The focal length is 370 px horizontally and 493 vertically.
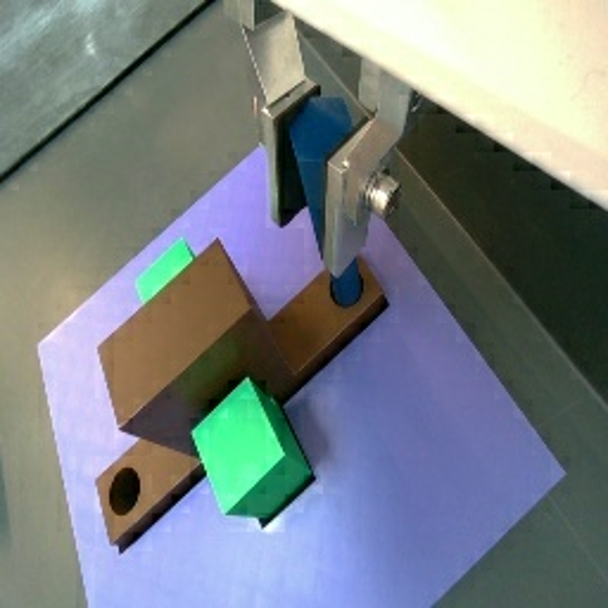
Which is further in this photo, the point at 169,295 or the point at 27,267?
the point at 27,267

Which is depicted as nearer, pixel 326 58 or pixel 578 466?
pixel 578 466

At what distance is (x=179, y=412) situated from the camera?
0.151 m

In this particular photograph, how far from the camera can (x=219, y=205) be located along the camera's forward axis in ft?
0.855

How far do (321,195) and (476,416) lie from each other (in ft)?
0.399

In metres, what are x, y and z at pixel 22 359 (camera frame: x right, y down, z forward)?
(-0.244, 0.038, 0.326)

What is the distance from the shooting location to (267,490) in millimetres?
158

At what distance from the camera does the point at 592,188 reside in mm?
62

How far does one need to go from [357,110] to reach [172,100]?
0.645 ft

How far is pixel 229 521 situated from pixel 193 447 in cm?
4.1

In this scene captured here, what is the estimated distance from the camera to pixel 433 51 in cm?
6.9

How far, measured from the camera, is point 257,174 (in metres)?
0.261

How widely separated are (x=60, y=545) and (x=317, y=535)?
20.5 cm

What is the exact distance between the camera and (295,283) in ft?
0.750

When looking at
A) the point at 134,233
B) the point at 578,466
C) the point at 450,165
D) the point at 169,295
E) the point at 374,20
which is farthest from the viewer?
the point at 134,233

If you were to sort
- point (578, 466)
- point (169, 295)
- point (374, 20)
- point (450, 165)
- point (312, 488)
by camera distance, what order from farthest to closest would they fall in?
point (450, 165) → point (578, 466) → point (312, 488) → point (169, 295) → point (374, 20)

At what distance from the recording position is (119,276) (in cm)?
26.1

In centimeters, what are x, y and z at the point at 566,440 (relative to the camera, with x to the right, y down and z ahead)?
(16.0, 6.1, 21.7)

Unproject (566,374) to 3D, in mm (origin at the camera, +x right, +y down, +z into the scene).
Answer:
(168, 33, 228)

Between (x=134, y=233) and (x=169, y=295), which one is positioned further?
(x=134, y=233)

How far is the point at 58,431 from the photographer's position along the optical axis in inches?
9.18

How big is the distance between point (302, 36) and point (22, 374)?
0.353m

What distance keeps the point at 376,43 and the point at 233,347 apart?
97mm
